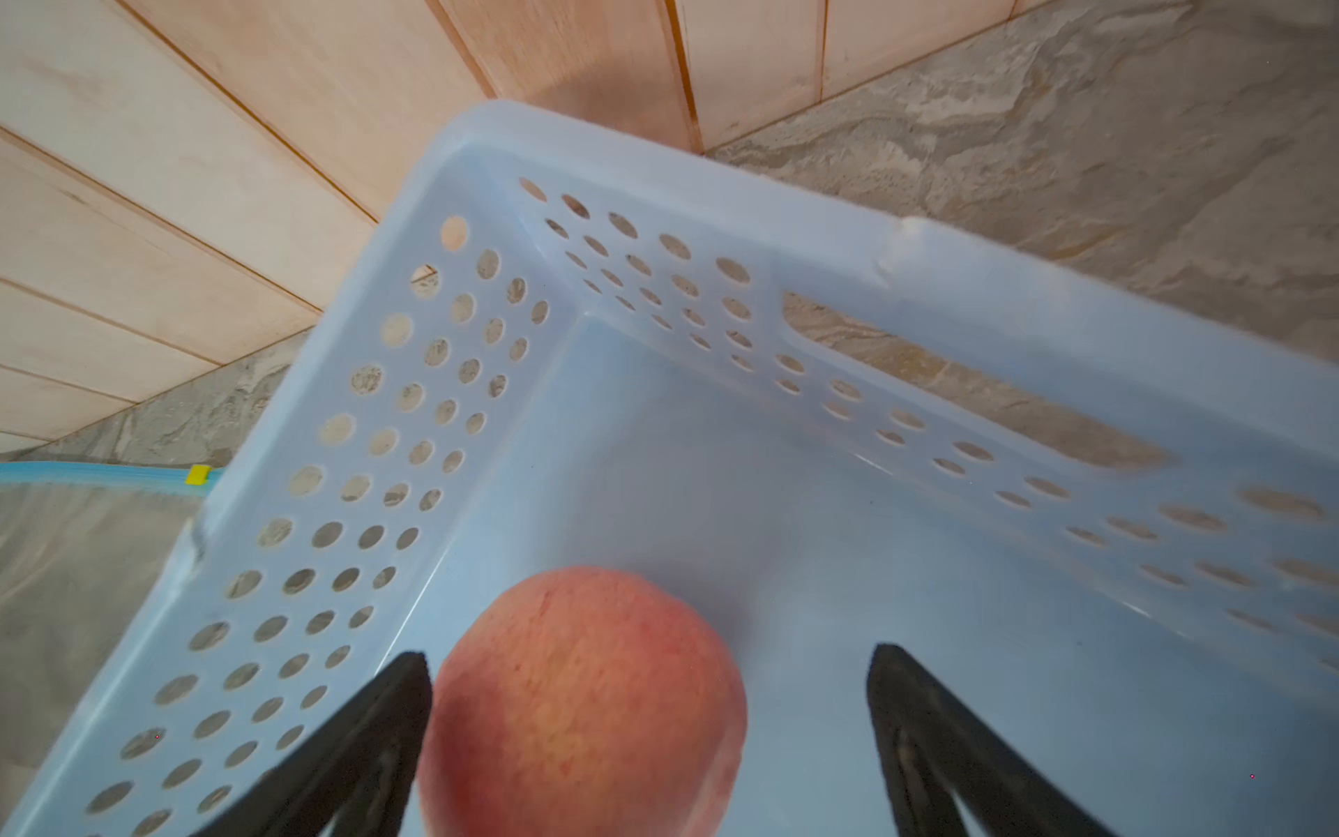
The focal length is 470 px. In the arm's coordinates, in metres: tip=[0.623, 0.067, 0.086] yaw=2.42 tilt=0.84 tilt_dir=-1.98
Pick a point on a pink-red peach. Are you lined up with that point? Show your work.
Pink-red peach: pixel (588, 725)
Where the gripper would land if it went straight down: (646, 679)
Error right in the image ≈ -0.007 m
Error up in the image ≈ -0.006 m
Image right, in the arm's axes = (cos(yaw), sin(yaw)) = (cos(2.42), sin(2.42)) = (-0.751, 0.661)
Image up, in the arm's axes = (-sin(yaw), cos(yaw)) = (-0.661, -0.751)
Move = error right * image right + error up * image up = -0.007 * (-0.751, 0.661) + (-0.006) * (-0.661, -0.751) = (0.009, 0.000) m
New position = tip + move = (0.623, 0.067) + (0.009, 0.000) = (0.632, 0.067) m
Length of the move = sqrt(0.009^2 + 0.000^2) = 0.009 m
Lined up (within 0.02 m)? 0.009 < 0.02, so yes
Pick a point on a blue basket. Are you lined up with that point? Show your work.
Blue basket: pixel (532, 408)
Where the gripper would land if it went straight down: (646, 679)
Error right in the image ≈ -0.059 m
Error up in the image ≈ 0.075 m
Image right, in the arm's axes = (cos(yaw), sin(yaw)) = (cos(2.42), sin(2.42)) = (-0.751, 0.661)
Image up, in the arm's axes = (-sin(yaw), cos(yaw)) = (-0.661, -0.751)
Move = error right * image right + error up * image up = -0.059 * (-0.751, 0.661) + 0.075 * (-0.661, -0.751) = (-0.005, -0.095) m
New position = tip + move = (0.623, 0.067) + (-0.005, -0.095) = (0.618, -0.028) m
Length of the move = sqrt((-0.005)^2 + (-0.095)^2) = 0.095 m
Lined up (within 0.02 m)? 0.095 >= 0.02, so no
